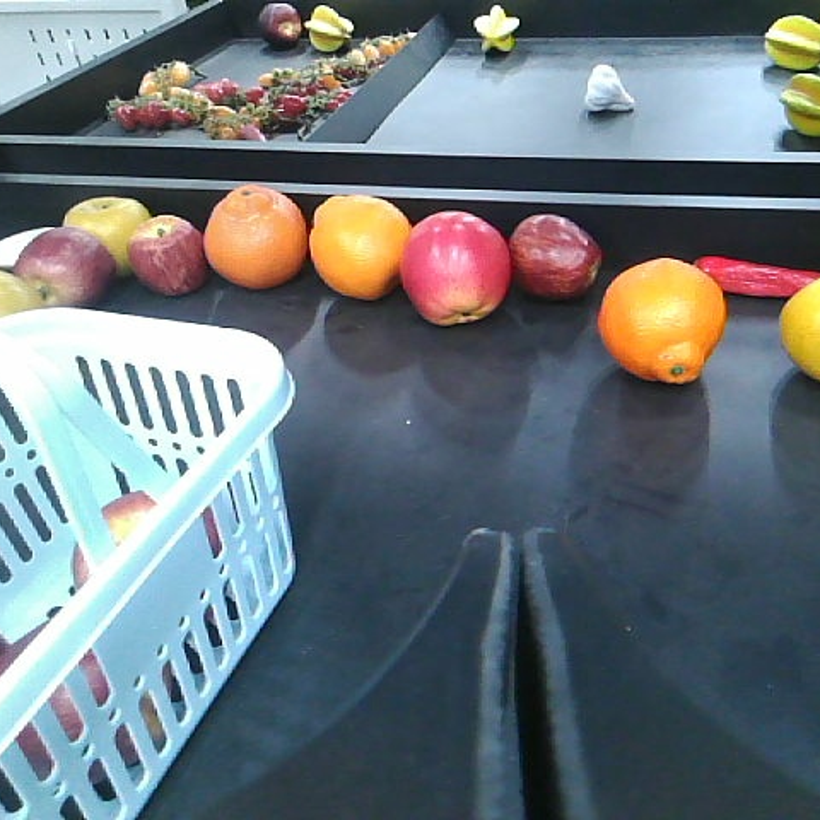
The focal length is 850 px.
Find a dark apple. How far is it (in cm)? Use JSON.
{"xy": [556, 255], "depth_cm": 70.8}
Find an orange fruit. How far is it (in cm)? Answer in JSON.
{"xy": [661, 311], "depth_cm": 59.6}
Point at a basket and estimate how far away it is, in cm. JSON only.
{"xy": [93, 713], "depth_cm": 34.0}
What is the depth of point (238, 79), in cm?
135.2
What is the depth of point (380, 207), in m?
0.737
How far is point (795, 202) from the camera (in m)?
0.738
